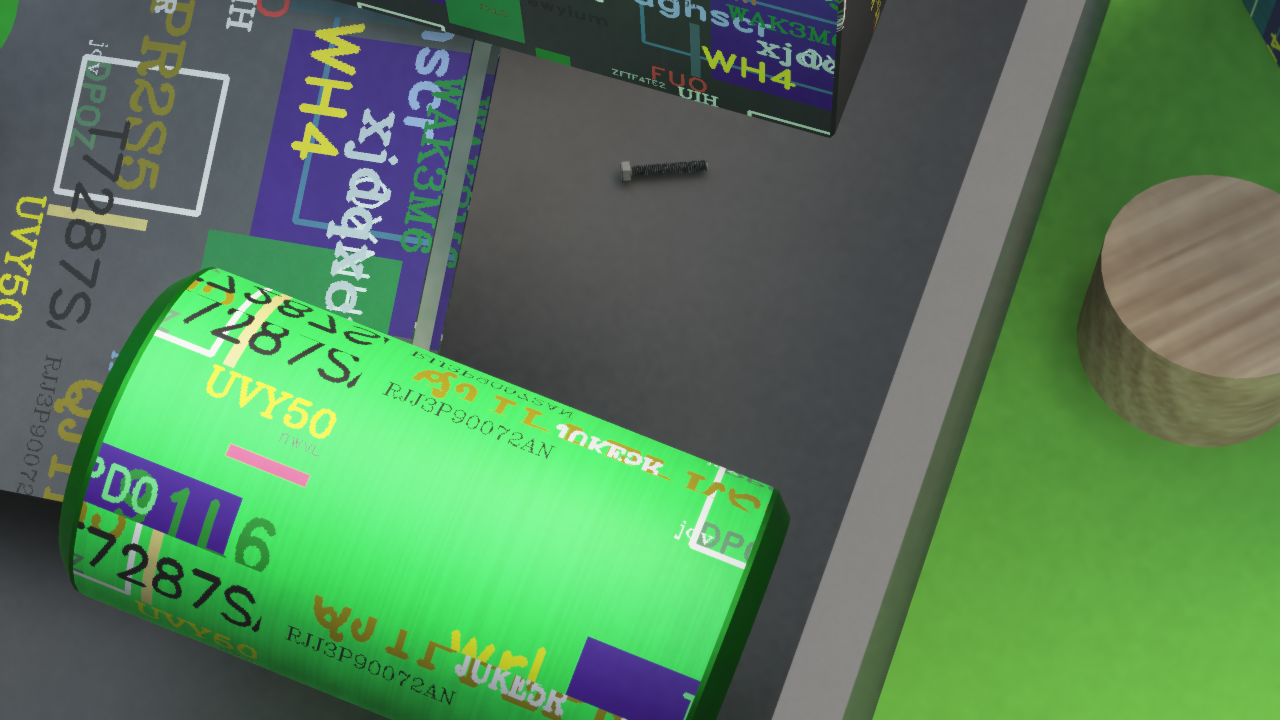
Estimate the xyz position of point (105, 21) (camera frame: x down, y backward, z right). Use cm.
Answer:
(-7.2, -49.5, -11.4)

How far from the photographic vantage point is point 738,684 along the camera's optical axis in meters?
0.506

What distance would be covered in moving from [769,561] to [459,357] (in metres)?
0.157

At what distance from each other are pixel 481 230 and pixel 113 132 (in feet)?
0.346

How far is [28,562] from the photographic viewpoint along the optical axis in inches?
20.39

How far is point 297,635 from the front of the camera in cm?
41.0

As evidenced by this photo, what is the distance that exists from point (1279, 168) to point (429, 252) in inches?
9.20

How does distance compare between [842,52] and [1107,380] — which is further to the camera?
[1107,380]

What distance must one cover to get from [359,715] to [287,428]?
0.377ft

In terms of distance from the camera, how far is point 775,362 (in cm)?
54.8

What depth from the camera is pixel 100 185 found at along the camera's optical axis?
19.31 inches

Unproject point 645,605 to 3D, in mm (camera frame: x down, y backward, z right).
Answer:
(42, -400, 1)

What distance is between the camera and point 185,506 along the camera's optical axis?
1.327 feet

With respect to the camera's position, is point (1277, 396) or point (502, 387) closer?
point (502, 387)

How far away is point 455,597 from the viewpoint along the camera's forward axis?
40.1 centimetres

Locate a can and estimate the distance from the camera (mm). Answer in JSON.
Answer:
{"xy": [406, 522], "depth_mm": 402}

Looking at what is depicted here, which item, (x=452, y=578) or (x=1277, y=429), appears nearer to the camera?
(x=452, y=578)

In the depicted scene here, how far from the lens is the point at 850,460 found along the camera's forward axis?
1.754 ft
